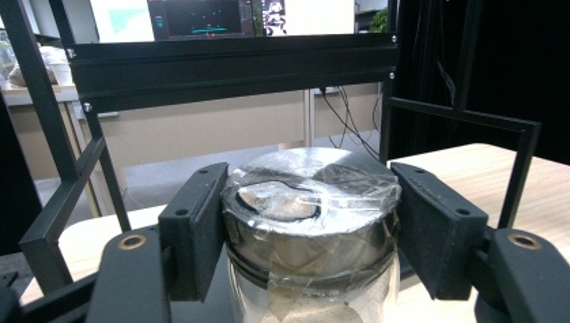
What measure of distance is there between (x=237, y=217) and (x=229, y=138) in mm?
1584

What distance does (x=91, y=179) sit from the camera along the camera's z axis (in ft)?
4.718

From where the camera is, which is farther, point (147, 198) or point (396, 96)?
point (147, 198)

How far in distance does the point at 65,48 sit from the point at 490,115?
1.394 ft

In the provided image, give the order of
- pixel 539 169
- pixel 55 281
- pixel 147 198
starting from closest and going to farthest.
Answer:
pixel 55 281, pixel 539 169, pixel 147 198

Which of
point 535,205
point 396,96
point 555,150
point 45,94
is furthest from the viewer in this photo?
point 396,96

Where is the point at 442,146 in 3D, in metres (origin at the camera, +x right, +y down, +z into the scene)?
(0.780, -0.074, 1.451)

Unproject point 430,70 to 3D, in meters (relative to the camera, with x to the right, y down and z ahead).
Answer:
(0.675, -0.422, 1.361)

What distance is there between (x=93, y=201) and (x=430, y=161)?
4.963ft

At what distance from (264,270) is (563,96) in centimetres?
130.7

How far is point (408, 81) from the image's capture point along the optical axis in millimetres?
1430

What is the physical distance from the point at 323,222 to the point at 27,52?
20.6cm

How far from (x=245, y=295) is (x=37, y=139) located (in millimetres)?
1685

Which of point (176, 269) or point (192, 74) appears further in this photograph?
point (192, 74)

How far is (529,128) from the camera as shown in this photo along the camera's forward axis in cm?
27.5

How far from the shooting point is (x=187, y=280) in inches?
2.78

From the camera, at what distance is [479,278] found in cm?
6.4

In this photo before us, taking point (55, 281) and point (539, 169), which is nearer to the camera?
point (55, 281)

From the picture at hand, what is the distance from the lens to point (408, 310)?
0.821ft

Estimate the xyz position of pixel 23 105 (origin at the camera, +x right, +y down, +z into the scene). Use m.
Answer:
(-1.132, -0.242, 1.272)

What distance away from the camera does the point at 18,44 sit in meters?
0.168

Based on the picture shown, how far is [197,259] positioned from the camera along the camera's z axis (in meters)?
0.070

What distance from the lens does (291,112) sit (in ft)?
5.524
